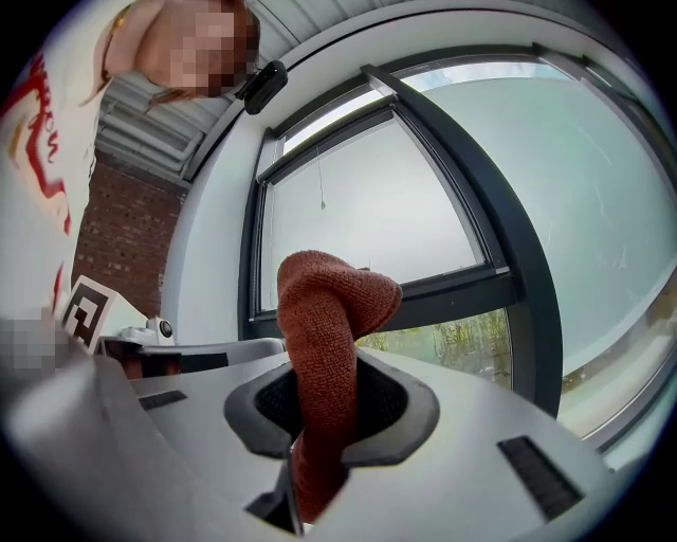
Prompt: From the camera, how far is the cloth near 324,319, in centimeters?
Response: 7.1

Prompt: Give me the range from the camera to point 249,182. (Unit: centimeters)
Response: 86.6

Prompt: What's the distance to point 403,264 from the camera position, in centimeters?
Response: 44.1

